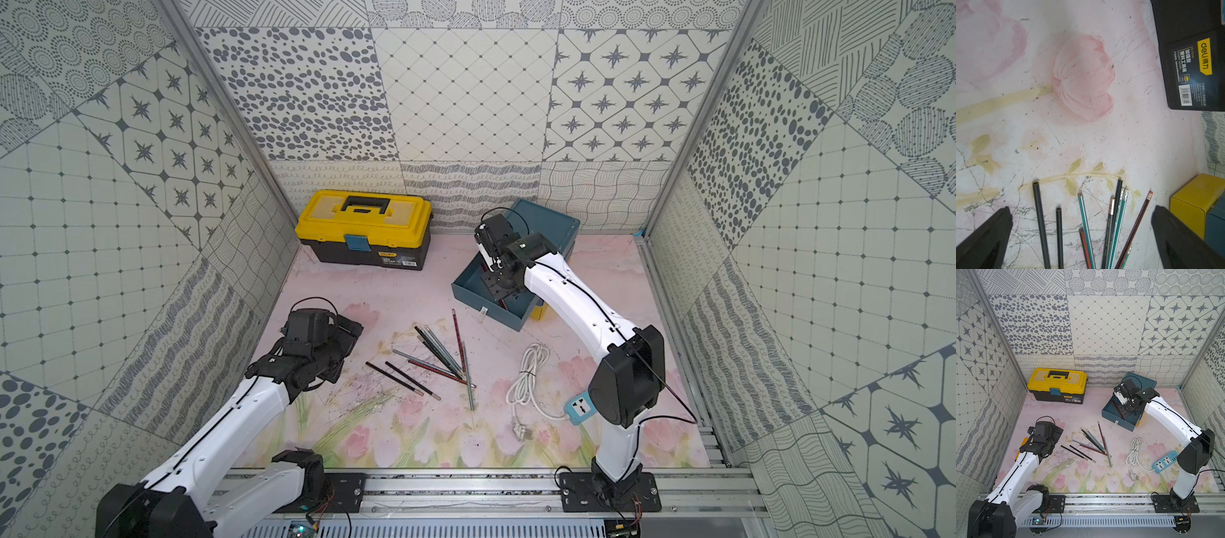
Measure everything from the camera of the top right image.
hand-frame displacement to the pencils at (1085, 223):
Right by 0.00m, down by 0.13m, forward by 0.08m.
